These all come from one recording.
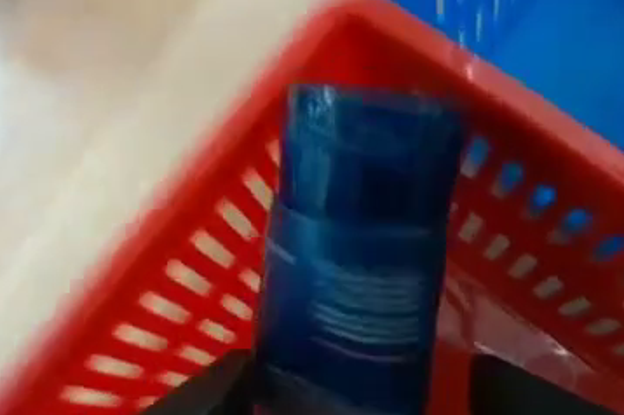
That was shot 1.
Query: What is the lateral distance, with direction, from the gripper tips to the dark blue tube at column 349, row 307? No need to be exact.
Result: left: 4 mm
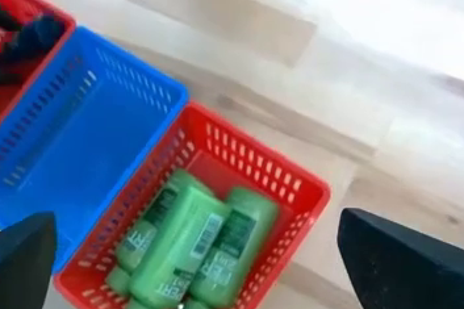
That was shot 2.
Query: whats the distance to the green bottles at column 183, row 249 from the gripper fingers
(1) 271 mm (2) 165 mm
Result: (2)
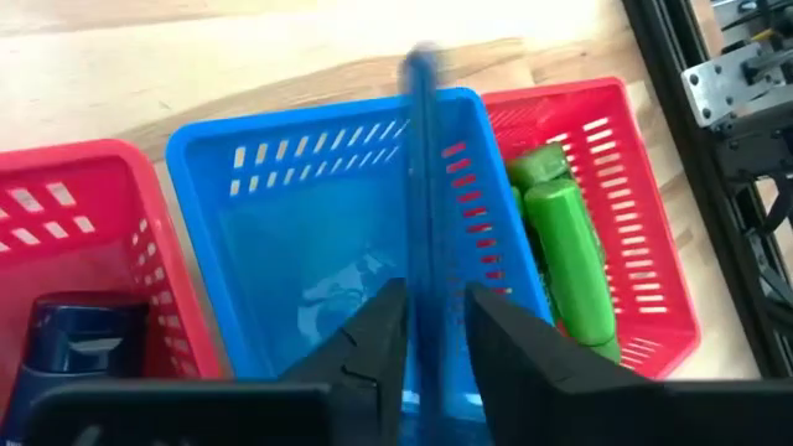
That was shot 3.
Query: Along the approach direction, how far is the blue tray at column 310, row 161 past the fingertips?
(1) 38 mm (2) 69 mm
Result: (2)
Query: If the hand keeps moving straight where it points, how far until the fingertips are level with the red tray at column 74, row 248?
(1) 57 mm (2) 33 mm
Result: (2)
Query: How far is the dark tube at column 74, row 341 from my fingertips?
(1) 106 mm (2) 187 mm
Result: (1)
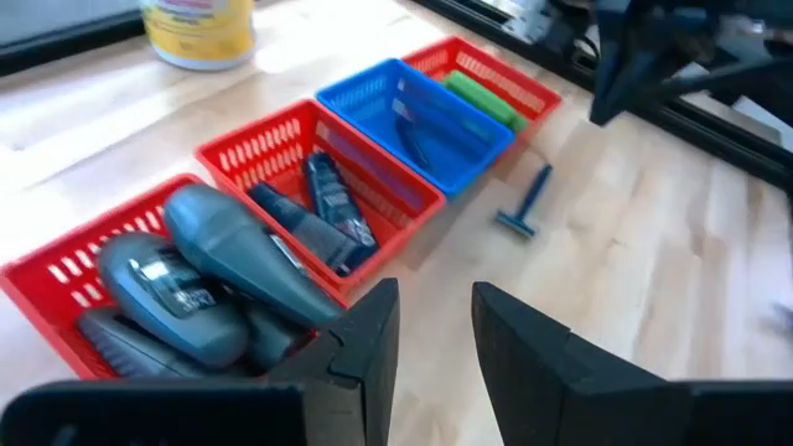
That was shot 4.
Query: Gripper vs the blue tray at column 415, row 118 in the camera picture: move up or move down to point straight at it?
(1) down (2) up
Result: (2)
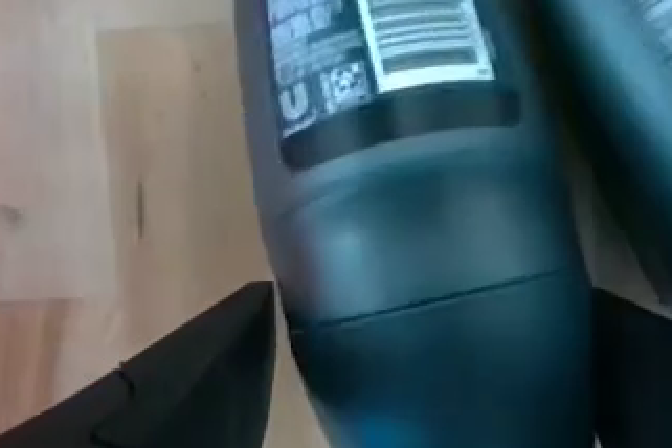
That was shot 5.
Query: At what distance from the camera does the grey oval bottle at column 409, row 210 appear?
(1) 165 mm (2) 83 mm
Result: (2)
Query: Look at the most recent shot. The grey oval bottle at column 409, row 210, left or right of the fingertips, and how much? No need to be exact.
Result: left: 5 mm
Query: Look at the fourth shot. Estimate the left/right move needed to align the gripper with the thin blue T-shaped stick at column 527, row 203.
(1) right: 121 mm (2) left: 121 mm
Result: (1)
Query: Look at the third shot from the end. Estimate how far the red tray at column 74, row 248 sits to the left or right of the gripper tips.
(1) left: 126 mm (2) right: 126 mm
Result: (1)
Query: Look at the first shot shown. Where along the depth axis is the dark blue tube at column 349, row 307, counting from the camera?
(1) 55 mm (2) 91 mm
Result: (2)
